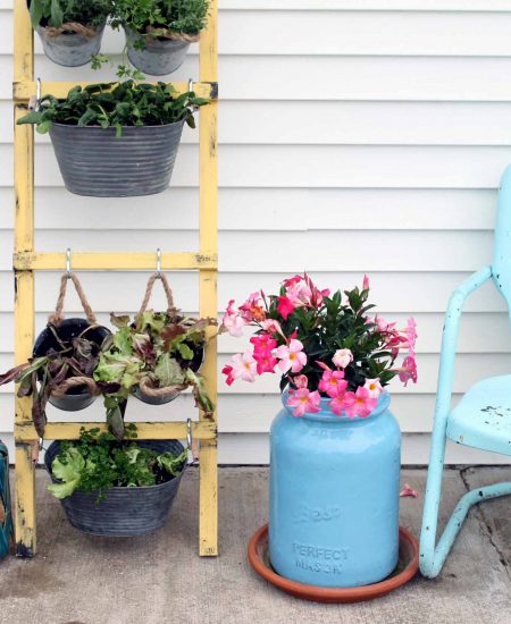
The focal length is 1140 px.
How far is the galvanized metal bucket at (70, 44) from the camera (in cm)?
280.9
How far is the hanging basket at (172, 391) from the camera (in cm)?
277.0
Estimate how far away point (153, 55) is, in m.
2.846
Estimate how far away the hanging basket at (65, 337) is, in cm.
290.6
